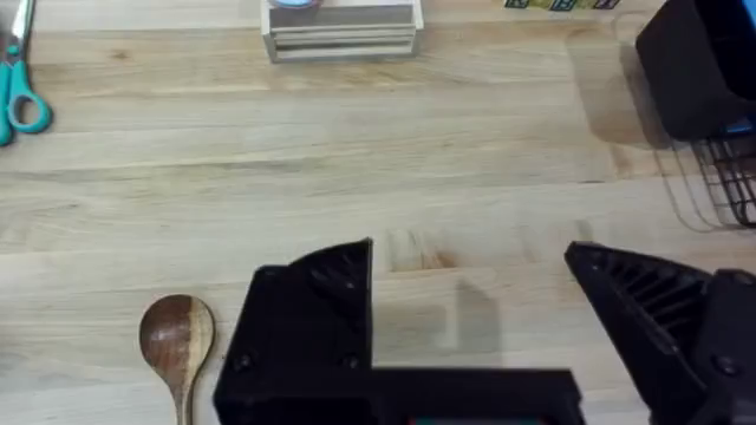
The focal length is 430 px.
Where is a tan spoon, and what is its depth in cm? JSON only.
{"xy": [177, 326], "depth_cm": 42.9}
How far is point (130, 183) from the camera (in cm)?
48.0
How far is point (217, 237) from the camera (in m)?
0.47
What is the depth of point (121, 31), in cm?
53.2
